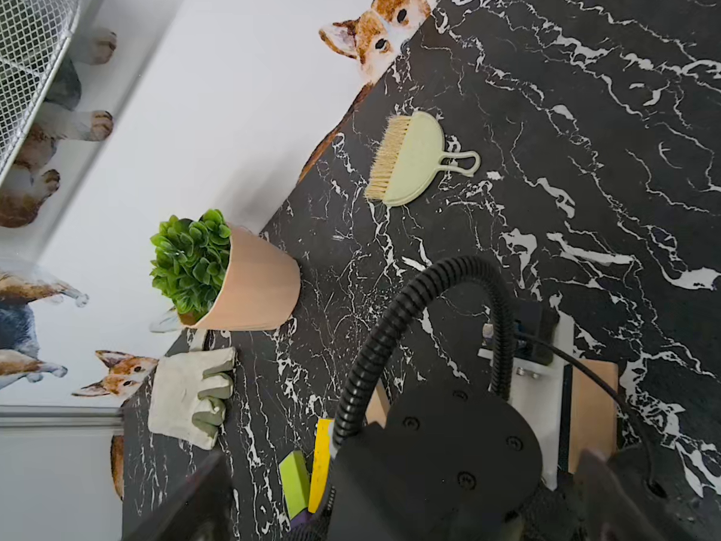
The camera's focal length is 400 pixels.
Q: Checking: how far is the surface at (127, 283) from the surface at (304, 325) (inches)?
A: ~14.9 in
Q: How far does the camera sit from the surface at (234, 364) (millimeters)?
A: 682 mm from the camera.
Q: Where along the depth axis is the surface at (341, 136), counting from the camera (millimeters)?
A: Somewhere near 623 mm.
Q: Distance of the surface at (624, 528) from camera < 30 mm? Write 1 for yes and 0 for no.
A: 0
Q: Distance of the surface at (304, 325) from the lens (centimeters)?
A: Approximately 57.8 cm.
